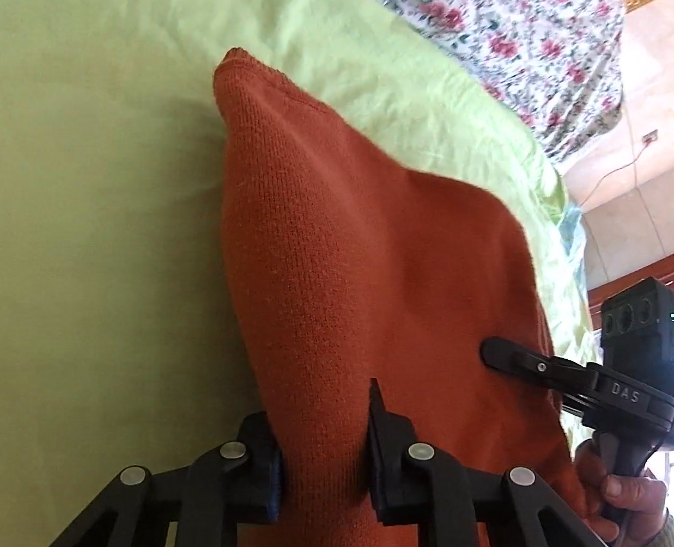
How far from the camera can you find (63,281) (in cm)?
9.0

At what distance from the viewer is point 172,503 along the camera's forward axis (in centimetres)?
5.6

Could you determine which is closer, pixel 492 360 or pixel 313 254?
pixel 313 254

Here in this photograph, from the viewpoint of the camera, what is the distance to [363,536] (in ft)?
0.247

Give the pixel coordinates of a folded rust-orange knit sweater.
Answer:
(377,262)

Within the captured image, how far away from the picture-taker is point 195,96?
14.9 cm

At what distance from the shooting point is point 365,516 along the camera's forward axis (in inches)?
3.06

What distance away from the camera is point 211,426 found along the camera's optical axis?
0.351ft

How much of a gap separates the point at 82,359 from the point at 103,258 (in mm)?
39

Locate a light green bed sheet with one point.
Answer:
[34, 262]

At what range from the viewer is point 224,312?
12.6 centimetres

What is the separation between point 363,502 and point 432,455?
2.7cm

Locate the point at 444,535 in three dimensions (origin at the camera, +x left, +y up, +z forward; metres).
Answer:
(-0.021, -0.049, 0.047)

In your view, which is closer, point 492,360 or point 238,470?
point 238,470

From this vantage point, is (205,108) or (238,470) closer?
(238,470)

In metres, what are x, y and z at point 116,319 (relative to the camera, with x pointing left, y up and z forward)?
(0.080, -0.015, 0.101)

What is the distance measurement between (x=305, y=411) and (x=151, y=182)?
0.376ft

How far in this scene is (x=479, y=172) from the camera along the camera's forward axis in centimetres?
34.4

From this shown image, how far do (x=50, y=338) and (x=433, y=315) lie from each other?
6.96 inches
